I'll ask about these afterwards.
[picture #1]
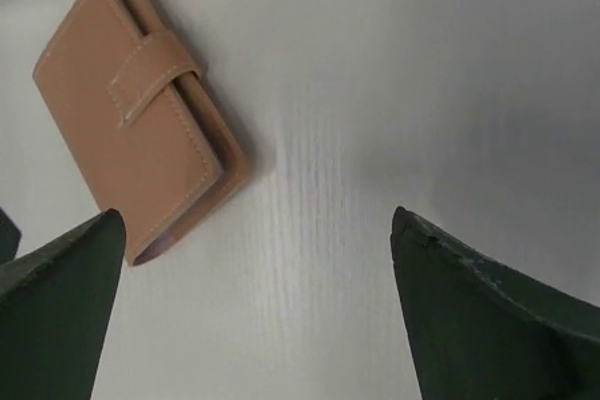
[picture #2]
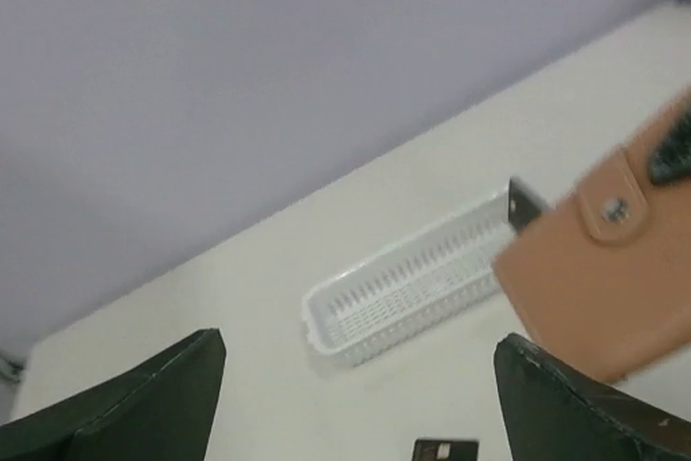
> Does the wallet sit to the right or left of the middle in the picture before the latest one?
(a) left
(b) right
(a)
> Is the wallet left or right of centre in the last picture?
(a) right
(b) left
(a)
